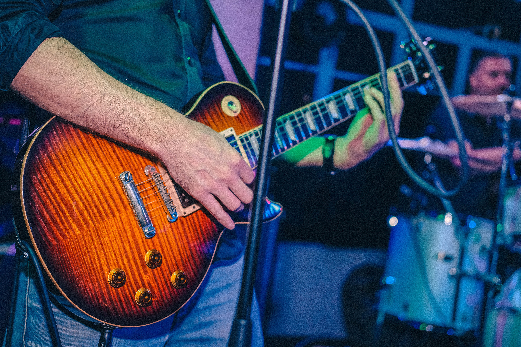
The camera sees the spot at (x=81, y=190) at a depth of 63 cm.
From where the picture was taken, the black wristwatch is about 94 cm away.
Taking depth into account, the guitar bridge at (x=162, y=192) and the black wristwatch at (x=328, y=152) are 38 cm apart.
